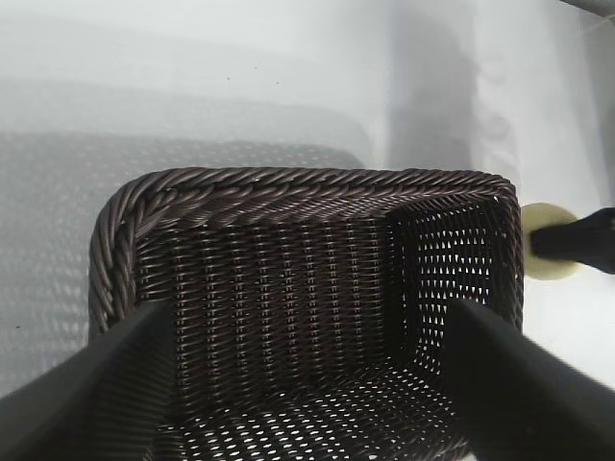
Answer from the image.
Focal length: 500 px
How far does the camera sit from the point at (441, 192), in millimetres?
311 mm.
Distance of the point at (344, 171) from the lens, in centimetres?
26.4 cm.
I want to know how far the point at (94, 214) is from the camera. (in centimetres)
29.7 cm.
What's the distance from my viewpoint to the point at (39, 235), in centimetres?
28.0 cm.
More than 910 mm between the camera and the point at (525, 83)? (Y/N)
N.
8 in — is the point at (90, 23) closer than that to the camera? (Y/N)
N.
